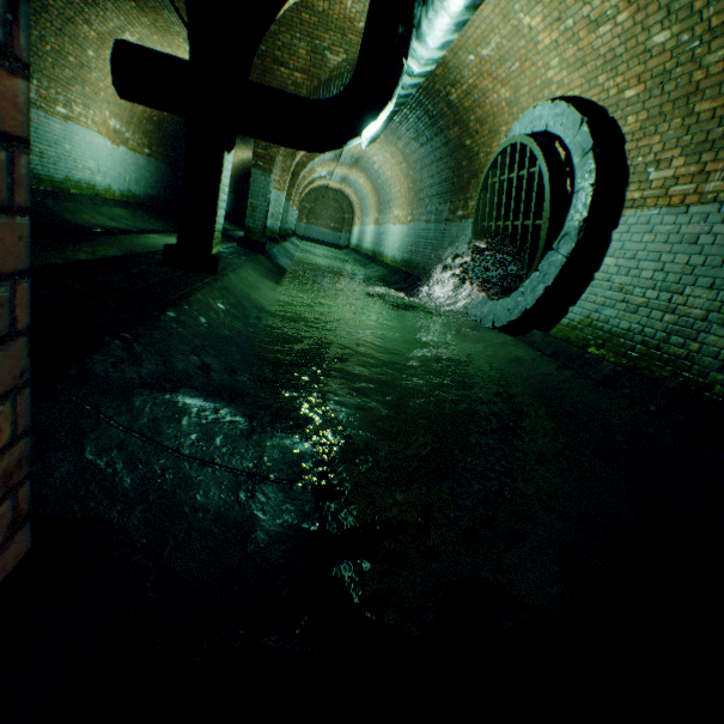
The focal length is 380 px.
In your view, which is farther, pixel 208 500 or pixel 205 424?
pixel 205 424

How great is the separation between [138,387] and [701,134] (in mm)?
5150

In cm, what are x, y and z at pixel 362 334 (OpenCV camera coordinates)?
(0, -42, 576)

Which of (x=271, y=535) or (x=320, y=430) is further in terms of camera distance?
(x=320, y=430)

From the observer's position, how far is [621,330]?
415 centimetres

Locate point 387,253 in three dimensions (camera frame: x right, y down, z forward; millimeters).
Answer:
(1111, -4787, 16739)

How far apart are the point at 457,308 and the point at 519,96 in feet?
12.2

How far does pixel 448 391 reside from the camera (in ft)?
13.7

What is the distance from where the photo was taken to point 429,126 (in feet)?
32.0

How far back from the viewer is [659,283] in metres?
3.79

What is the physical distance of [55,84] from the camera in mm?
8474

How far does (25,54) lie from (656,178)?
5.21 m

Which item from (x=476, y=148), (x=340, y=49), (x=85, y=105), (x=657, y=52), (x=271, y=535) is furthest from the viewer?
(x=85, y=105)

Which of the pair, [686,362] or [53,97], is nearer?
[686,362]

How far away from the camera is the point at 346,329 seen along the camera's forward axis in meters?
5.82

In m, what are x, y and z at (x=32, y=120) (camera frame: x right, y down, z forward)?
(-7.01, -5.15, 8.13)

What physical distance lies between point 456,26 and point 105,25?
863 cm

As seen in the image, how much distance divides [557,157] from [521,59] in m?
1.90

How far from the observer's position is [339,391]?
3435 mm

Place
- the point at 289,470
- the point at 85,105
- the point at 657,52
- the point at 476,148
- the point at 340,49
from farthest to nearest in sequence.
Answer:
the point at 85,105
the point at 476,148
the point at 340,49
the point at 657,52
the point at 289,470

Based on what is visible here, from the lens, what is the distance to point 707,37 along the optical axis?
3.38m

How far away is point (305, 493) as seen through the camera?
5.95ft

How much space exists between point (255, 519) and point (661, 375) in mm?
3912
